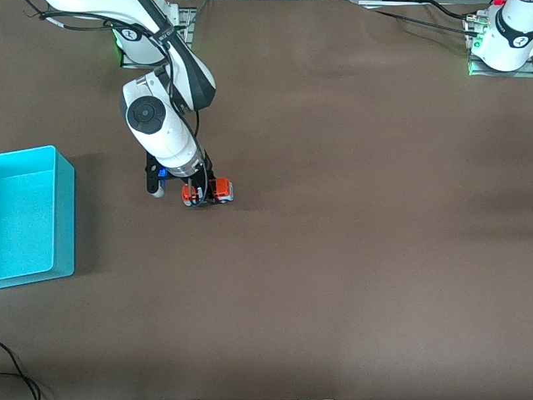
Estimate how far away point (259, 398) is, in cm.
96.6
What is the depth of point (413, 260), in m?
1.070
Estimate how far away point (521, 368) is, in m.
0.991
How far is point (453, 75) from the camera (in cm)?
123.7
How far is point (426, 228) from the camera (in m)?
1.096
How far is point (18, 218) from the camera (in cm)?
110.6
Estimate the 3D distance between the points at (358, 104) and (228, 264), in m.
0.567
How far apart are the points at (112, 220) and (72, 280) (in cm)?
17.2
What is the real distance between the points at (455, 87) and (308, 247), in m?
0.627
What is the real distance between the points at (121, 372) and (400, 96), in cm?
100.3
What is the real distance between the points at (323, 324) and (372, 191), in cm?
36.4
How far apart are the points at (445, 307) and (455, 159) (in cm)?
39.8
